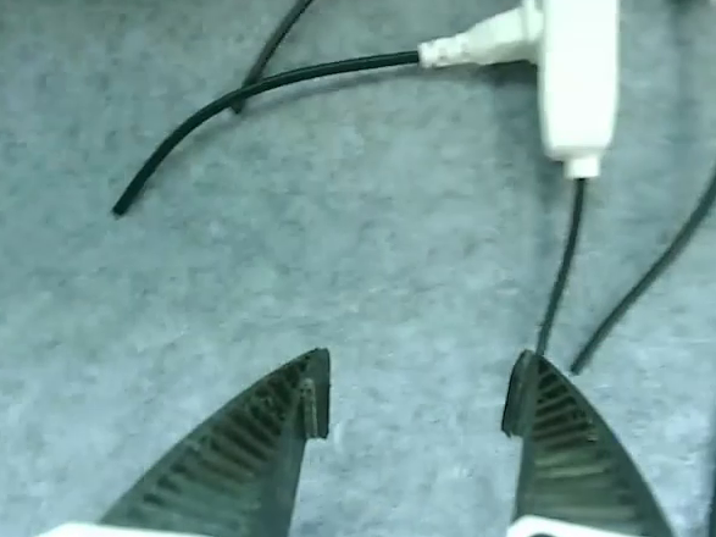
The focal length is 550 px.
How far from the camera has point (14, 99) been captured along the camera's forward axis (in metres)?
0.218

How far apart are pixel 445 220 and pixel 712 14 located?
110 millimetres

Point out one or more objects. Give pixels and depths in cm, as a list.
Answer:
- white corded socket [579,61]: 16.0 cm

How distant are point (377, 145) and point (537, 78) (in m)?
0.059

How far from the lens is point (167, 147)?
20.4 centimetres

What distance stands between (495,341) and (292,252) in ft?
0.258

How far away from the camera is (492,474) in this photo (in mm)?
188

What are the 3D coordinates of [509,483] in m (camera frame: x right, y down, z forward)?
(0.052, 0.074, 0.188)

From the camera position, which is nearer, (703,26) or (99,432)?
(703,26)

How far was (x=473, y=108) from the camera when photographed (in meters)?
0.190

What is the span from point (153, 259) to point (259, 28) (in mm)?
94

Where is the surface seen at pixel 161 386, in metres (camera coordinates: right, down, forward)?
(-0.073, 0.044, 0.208)

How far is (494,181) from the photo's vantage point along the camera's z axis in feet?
0.620

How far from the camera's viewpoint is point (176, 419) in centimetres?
20.7

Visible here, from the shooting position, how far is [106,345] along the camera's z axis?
0.211 metres

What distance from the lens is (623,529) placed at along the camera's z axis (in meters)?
0.078

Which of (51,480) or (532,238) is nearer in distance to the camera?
(532,238)

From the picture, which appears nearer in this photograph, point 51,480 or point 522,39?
point 522,39
